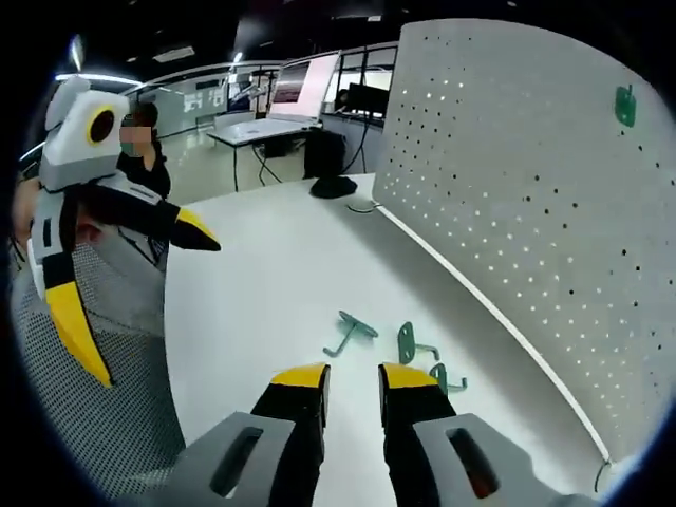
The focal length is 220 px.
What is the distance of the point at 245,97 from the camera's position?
309.2cm

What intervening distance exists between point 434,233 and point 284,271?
0.221m

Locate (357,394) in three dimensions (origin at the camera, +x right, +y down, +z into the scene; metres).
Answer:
(0.005, 0.116, 0.166)

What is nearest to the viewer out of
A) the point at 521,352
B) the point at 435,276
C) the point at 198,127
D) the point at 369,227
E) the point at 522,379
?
the point at 522,379

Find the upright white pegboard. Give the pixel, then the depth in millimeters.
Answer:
(528,201), 181 millimeters

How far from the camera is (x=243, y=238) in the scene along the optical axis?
0.307 meters

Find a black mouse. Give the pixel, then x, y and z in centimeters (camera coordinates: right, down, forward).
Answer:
(333,187), at (-3.8, -14.9, 44.6)

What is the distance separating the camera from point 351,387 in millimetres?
172

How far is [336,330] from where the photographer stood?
21.6 centimetres

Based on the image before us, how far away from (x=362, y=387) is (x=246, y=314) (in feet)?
0.452

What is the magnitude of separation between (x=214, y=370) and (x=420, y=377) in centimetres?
17.8

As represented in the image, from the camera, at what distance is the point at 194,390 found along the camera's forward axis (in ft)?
0.450

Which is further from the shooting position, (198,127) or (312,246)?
(198,127)

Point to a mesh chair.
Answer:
[106, 423]

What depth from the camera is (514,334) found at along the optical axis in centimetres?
22.4

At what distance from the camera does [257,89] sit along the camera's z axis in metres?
3.072

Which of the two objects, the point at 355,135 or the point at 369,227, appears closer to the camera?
the point at 369,227

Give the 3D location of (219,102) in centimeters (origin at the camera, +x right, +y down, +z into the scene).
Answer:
(-324.3, -383.1, 372.6)

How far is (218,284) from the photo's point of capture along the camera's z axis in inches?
9.23

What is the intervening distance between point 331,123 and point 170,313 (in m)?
2.852
